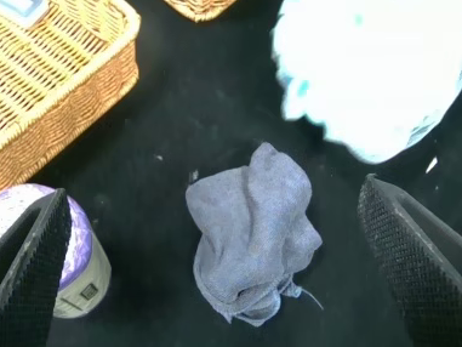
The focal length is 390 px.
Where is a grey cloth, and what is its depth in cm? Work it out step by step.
Position in the image: (247, 203)
Endpoints: (241, 167), (269, 318)
Apparent size = sqrt((269 - 241)**2 + (318 - 167)**2) = 154 px
Physical size ~ 11.7 cm
Depth = focal length * physical size / apparent size = 390 * 11.7 / 154 = 29.6 cm
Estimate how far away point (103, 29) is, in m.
0.356
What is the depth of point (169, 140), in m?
0.353
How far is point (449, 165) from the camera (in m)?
0.375
